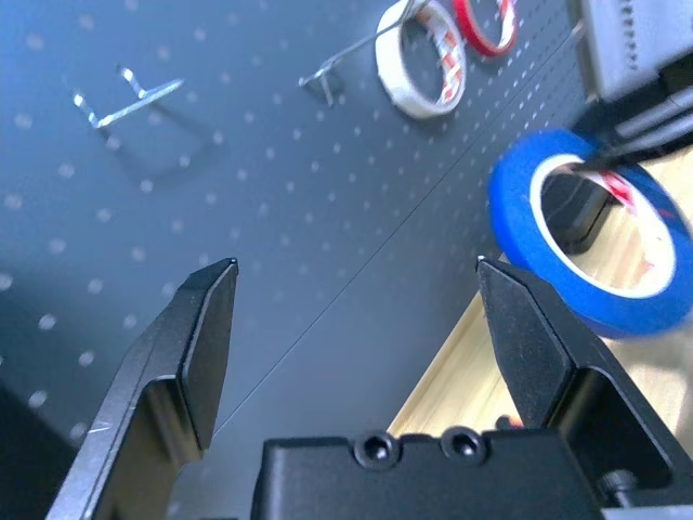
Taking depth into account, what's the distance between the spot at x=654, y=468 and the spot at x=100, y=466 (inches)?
Approx. 3.4 in.

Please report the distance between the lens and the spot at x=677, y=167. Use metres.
Approx. 0.551 m.

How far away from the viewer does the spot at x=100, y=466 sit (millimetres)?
Approx. 63 mm.

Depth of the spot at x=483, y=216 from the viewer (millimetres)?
Approx. 461 mm.

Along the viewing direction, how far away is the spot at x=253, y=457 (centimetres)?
Approx. 27.1 cm.

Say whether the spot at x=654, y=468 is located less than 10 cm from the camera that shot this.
Yes.

